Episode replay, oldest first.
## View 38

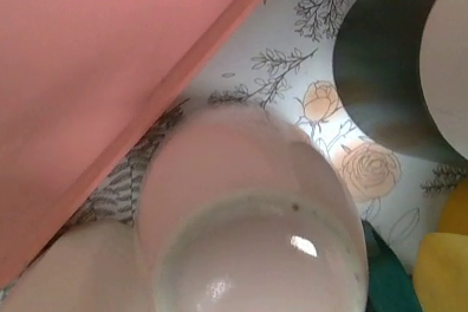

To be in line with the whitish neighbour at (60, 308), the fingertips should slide 44 millimeters to the left.
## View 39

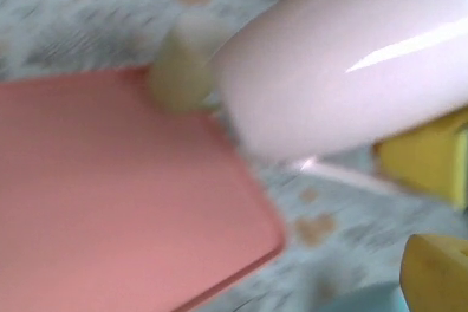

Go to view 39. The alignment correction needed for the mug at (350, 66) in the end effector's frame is 65 millimeters to the right and 2 millimeters up.
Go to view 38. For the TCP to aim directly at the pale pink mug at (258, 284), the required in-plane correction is 18 millimeters to the right and 21 millimeters down.
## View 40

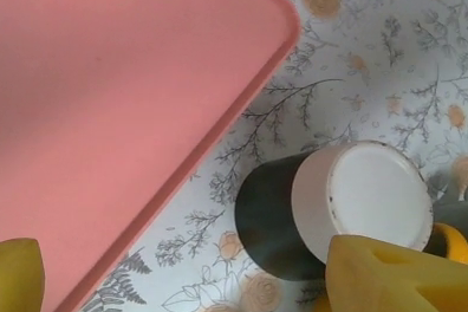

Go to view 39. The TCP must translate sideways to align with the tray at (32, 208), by 127 millimeters to the left.
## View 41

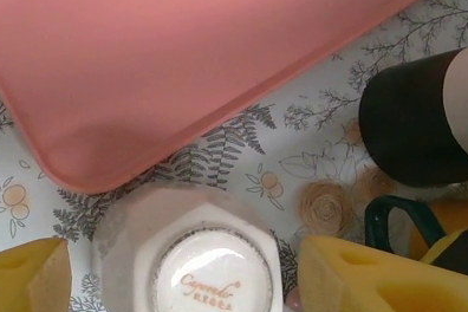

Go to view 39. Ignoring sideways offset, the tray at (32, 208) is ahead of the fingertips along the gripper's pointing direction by 241 millimeters.
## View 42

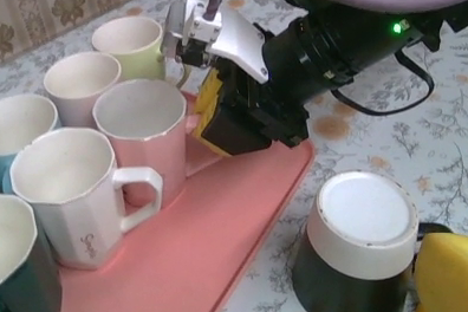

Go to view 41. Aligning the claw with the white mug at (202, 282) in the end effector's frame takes 8 millimeters to the right and 65 millimeters down.
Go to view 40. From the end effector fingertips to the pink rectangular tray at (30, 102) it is 245 millimeters.
